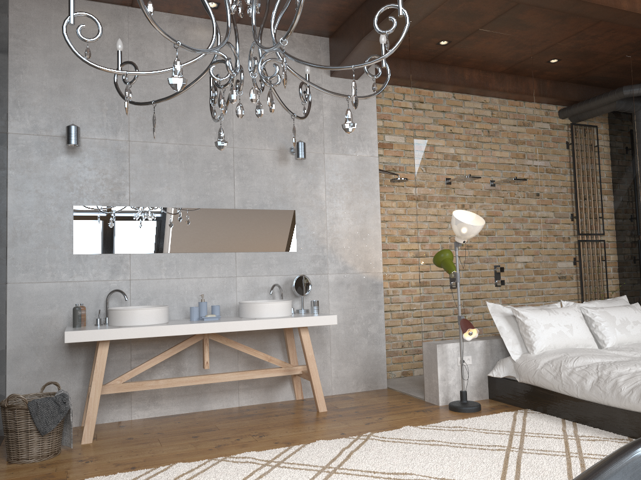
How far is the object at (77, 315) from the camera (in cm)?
403.0
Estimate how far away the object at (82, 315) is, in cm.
410.6
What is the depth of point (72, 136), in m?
4.206
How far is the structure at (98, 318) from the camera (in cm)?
425.7
